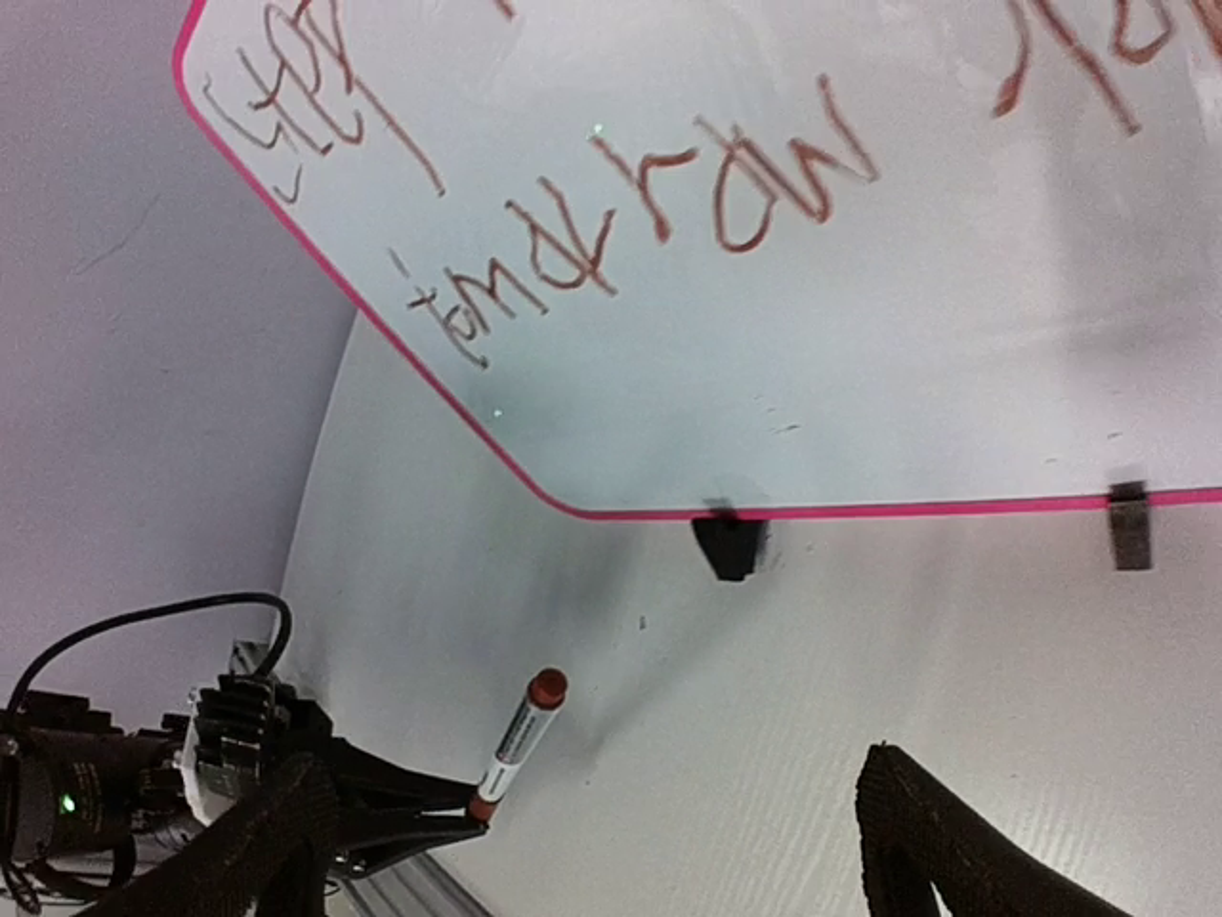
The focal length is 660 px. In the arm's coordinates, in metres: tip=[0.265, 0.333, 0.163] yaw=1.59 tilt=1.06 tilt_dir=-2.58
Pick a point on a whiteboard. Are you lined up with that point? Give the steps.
Whiteboard: pixel (753, 256)
Going straight down, the gripper lands at: (912, 721)
Offset right in the image ≈ 0.014 m (measured in the arm's xy plane; from this camera angle, the point appears left of the landing spot)
Offset up in the image ≈ 0.118 m
Image right, in the arm's axes = (cos(yaw), sin(yaw)) = (cos(1.59), sin(1.59)) = (-0.019, 1.000)
Image up, in the arm's axes = (-sin(yaw), cos(yaw)) = (-1.000, -0.019)
Move = offset right × image right + offset up × image up = 0.014 × (-0.019, 1.000) + 0.118 × (-1.000, -0.019) = (-0.118, 0.012) m
New position = tip + move = (0.265, 0.333) + (-0.118, 0.012) = (0.147, 0.345) m
Distance to move = √((-0.118)² + 0.012²) = 0.119 m
Lined up (within 0.02 m)? 0.119 ≥ 0.02, so no
